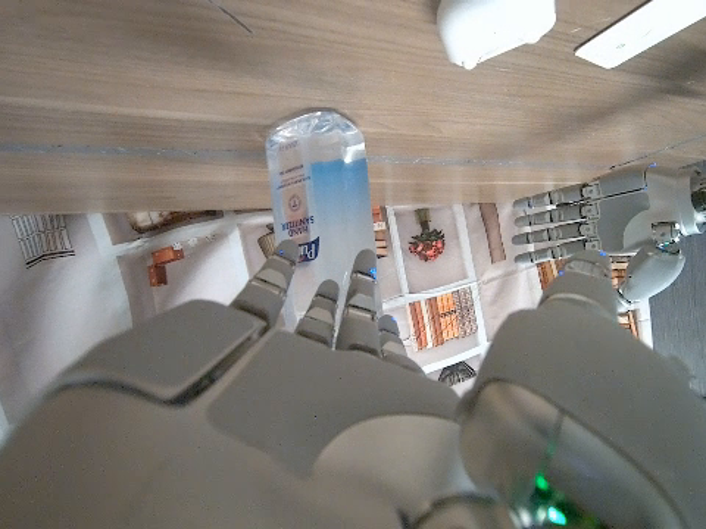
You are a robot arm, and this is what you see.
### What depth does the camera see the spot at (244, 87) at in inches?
Approximately 10.2 inches.

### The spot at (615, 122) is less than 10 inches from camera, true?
Nope.

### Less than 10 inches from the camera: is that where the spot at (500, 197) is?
Nope.

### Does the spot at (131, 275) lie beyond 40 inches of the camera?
Nope.

